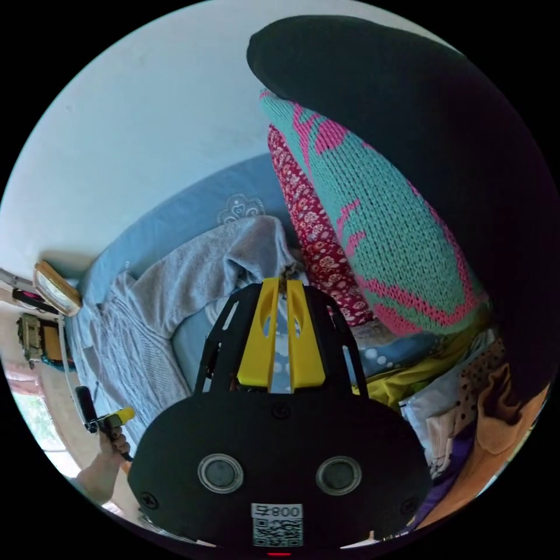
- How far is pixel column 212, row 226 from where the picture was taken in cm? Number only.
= 38.0
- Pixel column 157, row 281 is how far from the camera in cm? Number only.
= 38.3
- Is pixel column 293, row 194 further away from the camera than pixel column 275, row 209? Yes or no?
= No
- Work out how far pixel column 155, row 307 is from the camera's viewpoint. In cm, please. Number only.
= 37.0
